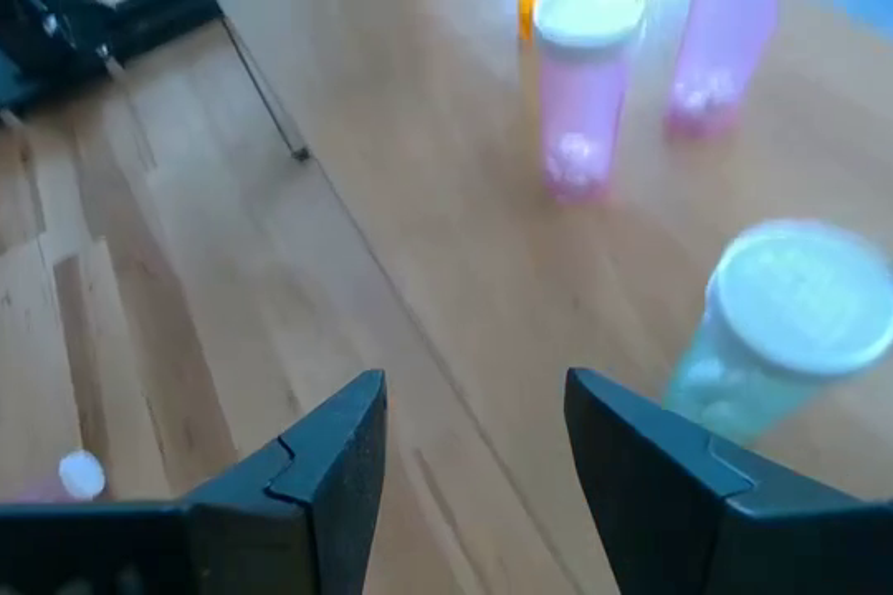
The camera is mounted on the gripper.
**If the camera may only move in a straight line, which of the pink bottle seen at (730, 25) or the white cap seen at (83, 478) is the shorter trip to bump?**
The pink bottle.

**In a y-up frame laid over the photo, is the y component of the offset vector from the white cap seen at (83, 478) toward the pink bottle seen at (730, 25) negative or positive?**
Positive.

**Someone sees this photo directly on a screen. Which half, left or right, should they look at to find the pink bottle seen at (730, 25)?**
Right.

**Drawing a vertical line through the pink bottle seen at (730, 25), how many of the white cap seen at (83, 478) and the pink bottle seen at (730, 25) lie strictly to its right in the picture: none or one?**
None.

